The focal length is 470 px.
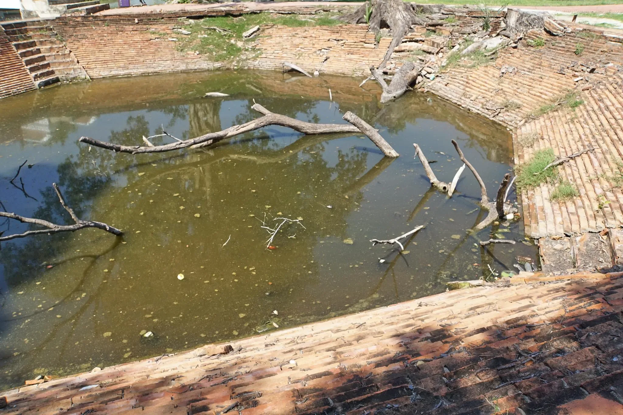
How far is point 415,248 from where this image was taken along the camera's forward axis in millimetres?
8789

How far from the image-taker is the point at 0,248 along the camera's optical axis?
29.4 feet

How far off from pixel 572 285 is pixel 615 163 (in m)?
5.22

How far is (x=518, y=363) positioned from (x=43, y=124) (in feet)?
52.6

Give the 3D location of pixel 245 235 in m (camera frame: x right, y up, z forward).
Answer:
(-1.29, -0.55, 9.14)

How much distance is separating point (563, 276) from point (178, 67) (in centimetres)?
1935

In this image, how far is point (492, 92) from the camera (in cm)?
1619

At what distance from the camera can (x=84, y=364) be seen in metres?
6.43

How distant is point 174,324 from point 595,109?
37.4ft

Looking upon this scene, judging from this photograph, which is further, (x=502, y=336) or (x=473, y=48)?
(x=473, y=48)

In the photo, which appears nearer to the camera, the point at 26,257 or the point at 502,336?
the point at 502,336

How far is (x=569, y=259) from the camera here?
25.8ft

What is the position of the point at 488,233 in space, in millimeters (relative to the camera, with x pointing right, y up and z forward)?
(3473, -509, 9211)

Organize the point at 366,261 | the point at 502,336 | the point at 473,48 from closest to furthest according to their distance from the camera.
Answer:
the point at 502,336, the point at 366,261, the point at 473,48

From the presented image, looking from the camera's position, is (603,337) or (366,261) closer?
(603,337)

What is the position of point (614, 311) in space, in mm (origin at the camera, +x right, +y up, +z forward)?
(2910, -1003, 4500)

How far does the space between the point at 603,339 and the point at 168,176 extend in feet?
32.7

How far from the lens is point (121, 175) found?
11.7m

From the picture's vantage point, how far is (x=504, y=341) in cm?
424

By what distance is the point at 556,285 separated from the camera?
575 centimetres

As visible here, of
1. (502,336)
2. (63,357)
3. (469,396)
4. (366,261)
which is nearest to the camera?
(469,396)

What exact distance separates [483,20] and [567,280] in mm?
16852

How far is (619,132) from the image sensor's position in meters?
10.3
